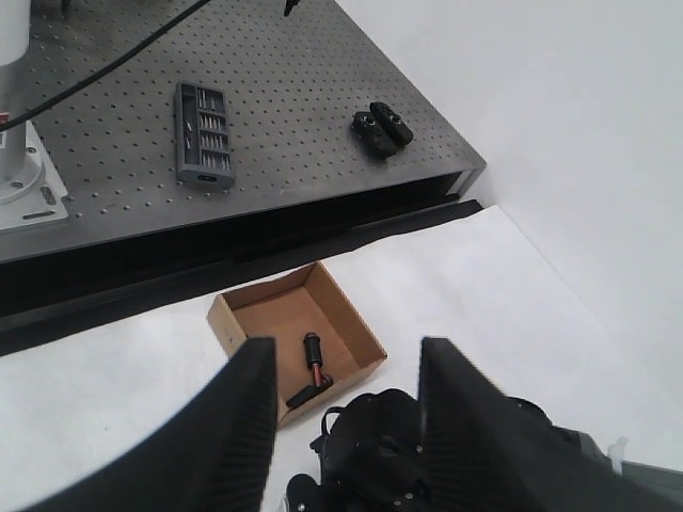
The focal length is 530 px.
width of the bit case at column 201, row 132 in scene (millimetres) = 66
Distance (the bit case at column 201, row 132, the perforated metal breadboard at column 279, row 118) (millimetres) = 156
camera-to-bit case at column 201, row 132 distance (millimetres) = 674
